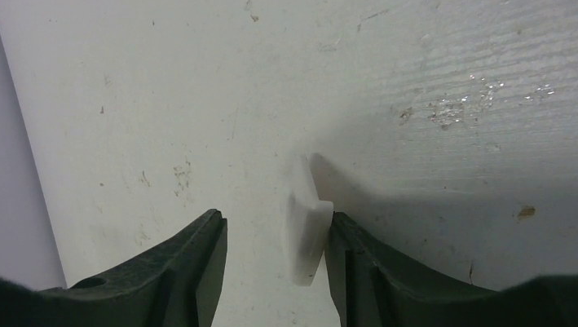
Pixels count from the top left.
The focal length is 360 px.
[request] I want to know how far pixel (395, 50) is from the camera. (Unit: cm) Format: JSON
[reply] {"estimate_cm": 12.0}
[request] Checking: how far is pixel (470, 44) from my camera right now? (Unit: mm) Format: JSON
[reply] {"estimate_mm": 104}
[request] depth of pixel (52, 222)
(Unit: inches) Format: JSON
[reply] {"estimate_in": 26.0}
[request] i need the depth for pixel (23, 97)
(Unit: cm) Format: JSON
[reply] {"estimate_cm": 62.3}
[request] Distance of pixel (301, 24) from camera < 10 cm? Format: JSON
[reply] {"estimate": false}
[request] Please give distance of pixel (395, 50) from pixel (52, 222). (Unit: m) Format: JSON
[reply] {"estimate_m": 0.744}
